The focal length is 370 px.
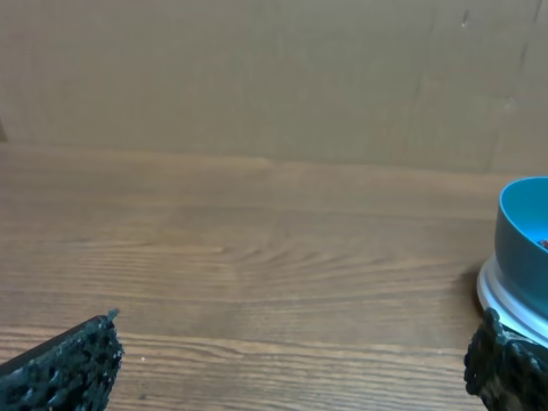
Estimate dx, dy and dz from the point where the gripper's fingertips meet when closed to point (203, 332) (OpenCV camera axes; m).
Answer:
(-0.063, 0.070, 0.211)

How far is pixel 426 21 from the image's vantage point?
19.69 inches

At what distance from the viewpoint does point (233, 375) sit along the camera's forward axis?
273 mm

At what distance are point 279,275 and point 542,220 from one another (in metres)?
0.27

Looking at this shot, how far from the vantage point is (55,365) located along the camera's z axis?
76 millimetres

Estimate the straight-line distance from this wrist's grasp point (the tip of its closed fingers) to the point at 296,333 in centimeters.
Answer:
22.2

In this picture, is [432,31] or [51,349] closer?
[51,349]

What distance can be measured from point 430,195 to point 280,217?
0.743 ft

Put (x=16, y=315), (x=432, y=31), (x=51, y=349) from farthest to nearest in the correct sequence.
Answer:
(x=432, y=31) > (x=16, y=315) > (x=51, y=349)

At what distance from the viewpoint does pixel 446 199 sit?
50.7cm

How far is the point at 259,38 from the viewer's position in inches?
21.03

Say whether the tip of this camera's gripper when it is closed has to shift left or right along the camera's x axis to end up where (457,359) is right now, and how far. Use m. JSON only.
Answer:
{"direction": "right", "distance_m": 0.139}

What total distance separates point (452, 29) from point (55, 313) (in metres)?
0.58

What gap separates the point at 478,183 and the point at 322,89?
283 millimetres

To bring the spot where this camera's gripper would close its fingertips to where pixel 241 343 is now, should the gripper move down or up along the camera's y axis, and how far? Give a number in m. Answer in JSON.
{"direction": "down", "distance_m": 0.075}

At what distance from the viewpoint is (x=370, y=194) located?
20.35 inches

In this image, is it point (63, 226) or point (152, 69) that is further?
point (152, 69)

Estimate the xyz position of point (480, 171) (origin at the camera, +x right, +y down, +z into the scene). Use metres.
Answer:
(0.345, -0.057, 0.594)

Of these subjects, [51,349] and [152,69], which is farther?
[152,69]

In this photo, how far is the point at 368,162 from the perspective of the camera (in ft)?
2.00

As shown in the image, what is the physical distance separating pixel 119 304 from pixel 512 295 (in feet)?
1.09

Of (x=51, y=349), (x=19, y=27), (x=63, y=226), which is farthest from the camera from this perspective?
(x=19, y=27)

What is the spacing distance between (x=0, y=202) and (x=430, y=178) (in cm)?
59.3

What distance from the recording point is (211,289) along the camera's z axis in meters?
0.35

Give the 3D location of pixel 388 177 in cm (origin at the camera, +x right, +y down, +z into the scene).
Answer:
(17.8, -4.3, 56.3)

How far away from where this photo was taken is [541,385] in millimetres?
67

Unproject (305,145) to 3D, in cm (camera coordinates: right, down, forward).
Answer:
(5.3, -9.8, 60.5)
